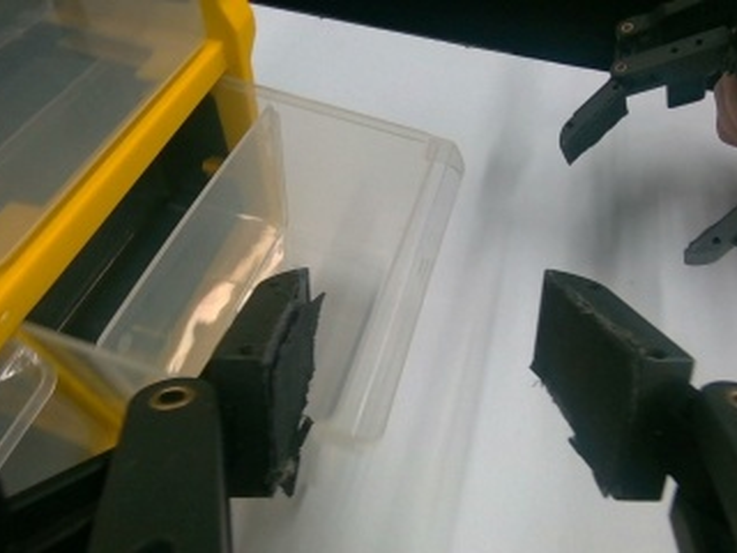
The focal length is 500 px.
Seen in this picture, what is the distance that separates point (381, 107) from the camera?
0.37 m

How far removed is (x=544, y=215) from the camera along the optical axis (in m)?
0.31

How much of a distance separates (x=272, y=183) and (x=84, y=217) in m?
0.11

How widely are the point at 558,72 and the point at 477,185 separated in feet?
0.52

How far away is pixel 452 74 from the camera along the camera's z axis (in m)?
0.40

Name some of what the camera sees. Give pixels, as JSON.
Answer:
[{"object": "clear drawer", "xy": [355, 252]}]

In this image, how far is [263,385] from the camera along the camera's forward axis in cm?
7.3

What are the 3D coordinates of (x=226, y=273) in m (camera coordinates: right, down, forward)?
(-0.066, -0.002, 0.235)

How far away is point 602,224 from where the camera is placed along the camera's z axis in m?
0.31

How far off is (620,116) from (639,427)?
23.3 centimetres

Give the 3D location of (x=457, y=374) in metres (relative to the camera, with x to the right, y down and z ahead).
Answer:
(0.044, 0.049, 0.247)

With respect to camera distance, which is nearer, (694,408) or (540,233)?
(694,408)

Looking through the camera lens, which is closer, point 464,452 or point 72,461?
point 72,461

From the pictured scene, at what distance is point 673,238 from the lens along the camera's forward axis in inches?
12.05

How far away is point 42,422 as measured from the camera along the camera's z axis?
0.534 feet

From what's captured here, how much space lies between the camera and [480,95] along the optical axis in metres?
0.38

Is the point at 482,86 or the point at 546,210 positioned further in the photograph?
the point at 482,86

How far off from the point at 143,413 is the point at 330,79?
0.36 metres
